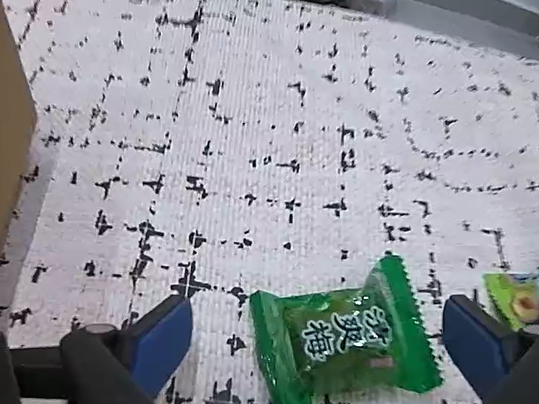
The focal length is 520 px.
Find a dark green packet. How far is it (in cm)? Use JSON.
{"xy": [354, 339], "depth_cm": 16.4}
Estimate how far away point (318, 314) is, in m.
0.17
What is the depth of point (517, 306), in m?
0.21
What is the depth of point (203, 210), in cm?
21.5
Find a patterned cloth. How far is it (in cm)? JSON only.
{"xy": [222, 147], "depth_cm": 23.6}
